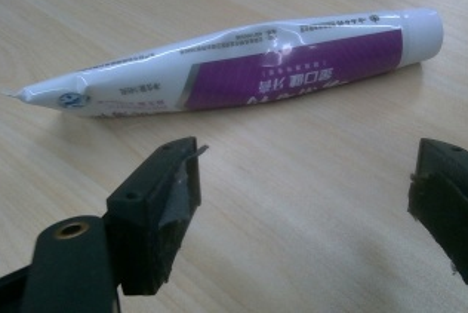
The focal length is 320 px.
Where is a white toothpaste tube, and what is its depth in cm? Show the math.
Location: (271, 61)
Edges: (27, 102), (442, 33)
Span in the image = √((442 − 27)² + (102 − 33)²) = 421 px
Physical span ≈ 18.9 cm
Depth = focal length × physical span ÷ span in the image = 320 × 18.9 ÷ 421 = 14.4 cm
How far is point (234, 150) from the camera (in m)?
0.155
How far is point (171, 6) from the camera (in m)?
0.219
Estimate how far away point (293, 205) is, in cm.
13.9
